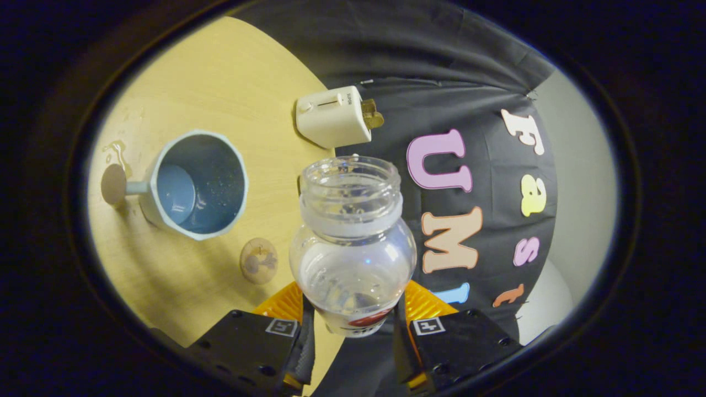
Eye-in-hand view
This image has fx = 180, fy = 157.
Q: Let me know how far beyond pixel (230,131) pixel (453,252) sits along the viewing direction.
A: 21.2 inches.
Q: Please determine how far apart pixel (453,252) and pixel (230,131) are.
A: 37.3 inches.
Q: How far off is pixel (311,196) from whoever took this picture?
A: 2.7 inches.
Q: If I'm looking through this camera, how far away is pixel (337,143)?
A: 20.7 inches.
